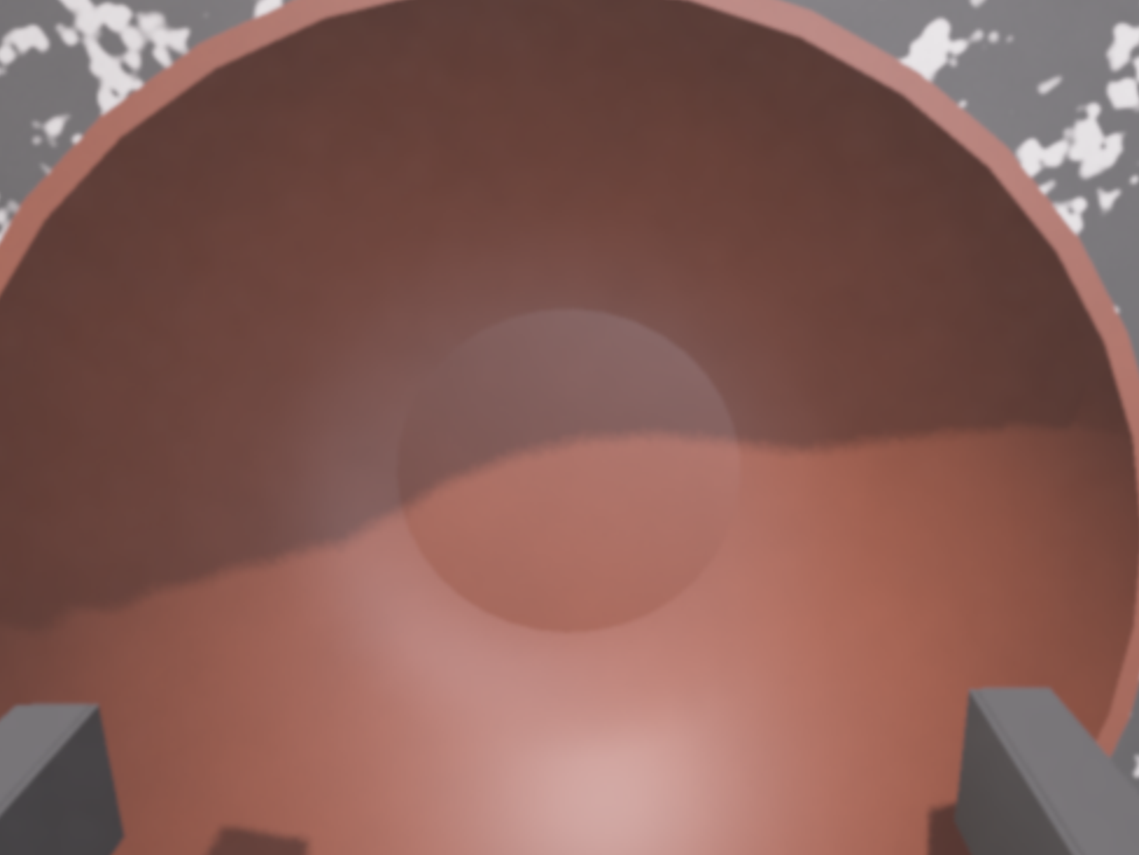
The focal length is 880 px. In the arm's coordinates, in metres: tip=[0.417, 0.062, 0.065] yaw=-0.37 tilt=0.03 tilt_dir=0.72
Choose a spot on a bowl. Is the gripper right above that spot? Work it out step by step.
Bowl: at (537, 466)
Where the gripper would land: (562, 535)
Offset right in the image ~ -0.004 m
Offset up in the image ~ 0.014 m
Image right, in the arm's axes = (cos(yaw), sin(yaw)) = (cos(-0.37), sin(-0.37)) = (0.932, -0.362)
Image up, in the arm's axes = (-sin(yaw), cos(yaw)) = (0.362, 0.932)
Move = offset right * image right + offset up * image up = -0.004 * (0.932, -0.362) + 0.014 * (0.362, 0.932) = (0.001, 0.014) m
Goal = tip + move = (0.417, 0.062) + (0.001, 0.014) = (0.418, 0.076) m
Distance to move = sqrt(0.001**2 + 0.014**2) = 0.014 m
Lined up (within 0.02 m)? 0.014 < 0.02, so yes
